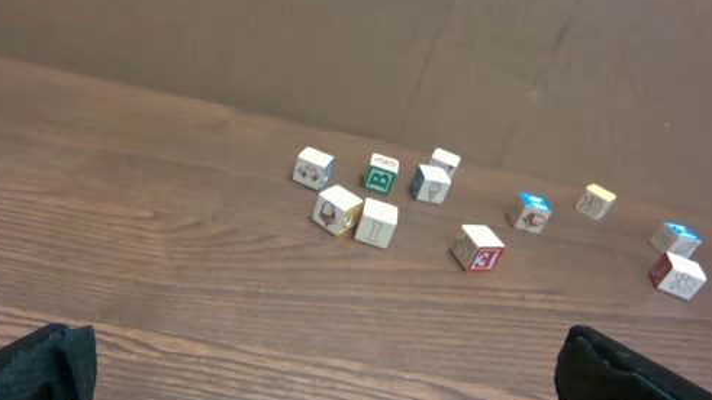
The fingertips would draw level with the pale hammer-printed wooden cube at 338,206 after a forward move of 289 mm.
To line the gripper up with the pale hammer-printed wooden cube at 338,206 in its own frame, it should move 28 mm right and 124 mm down.
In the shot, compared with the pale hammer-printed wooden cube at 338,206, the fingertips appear lower.
